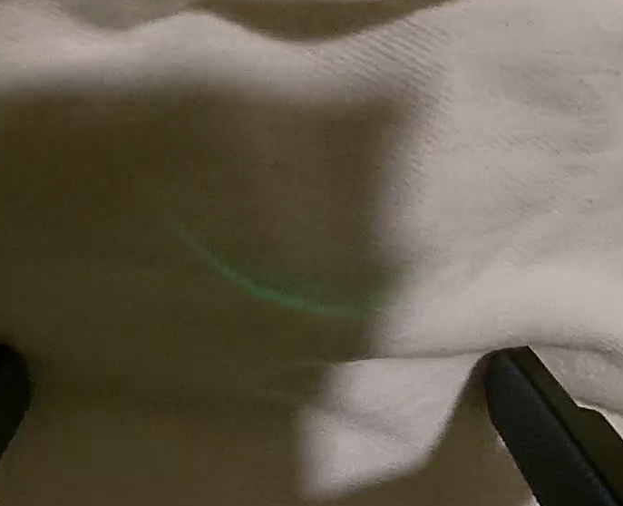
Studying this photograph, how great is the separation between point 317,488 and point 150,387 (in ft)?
0.144

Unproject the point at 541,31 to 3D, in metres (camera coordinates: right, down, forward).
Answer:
(0.045, -0.041, 0.093)

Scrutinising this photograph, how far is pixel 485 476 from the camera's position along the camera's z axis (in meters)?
0.125

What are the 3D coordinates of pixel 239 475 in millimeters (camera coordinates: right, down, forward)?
(-14, 48, 111)

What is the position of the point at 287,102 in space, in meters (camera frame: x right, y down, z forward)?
(-0.004, -0.025, 0.088)

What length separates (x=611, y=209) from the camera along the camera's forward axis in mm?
110

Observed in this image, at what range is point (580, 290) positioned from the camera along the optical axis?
0.111m

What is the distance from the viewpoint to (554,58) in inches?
3.73

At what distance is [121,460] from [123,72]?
0.253 ft

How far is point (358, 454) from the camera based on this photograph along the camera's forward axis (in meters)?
0.116

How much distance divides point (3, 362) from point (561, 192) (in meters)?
0.113

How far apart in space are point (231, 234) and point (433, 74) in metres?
0.045

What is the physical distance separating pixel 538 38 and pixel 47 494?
0.137 meters

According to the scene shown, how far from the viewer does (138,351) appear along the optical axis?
0.323 ft

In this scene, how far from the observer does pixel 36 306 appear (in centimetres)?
9.2

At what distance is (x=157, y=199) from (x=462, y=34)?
0.061m

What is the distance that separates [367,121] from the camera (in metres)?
0.091

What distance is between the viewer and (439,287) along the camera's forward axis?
0.340ft
